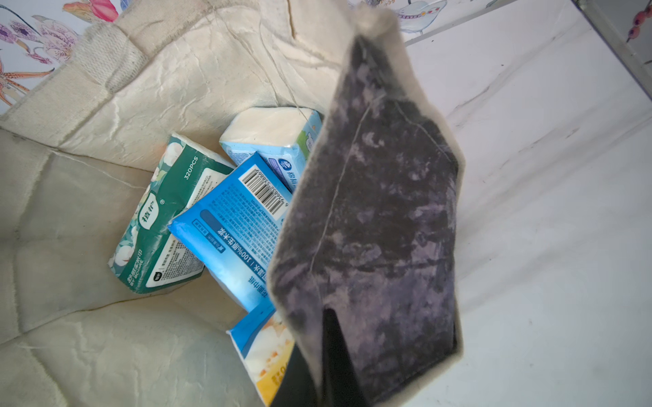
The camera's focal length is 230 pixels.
I'd like to know the distance between point column 282, row 263 and point column 549, row 248. (Unit: cm) Number only.
=> 30.1
I'd like to know the distance between point column 276, row 109 and point column 266, row 222. (Unit: cm) Number only.
=> 9.6
I'd like to know the distance between point column 338, row 355 and point column 567, row 105. (Unit: cm) Number only.
=> 38.7
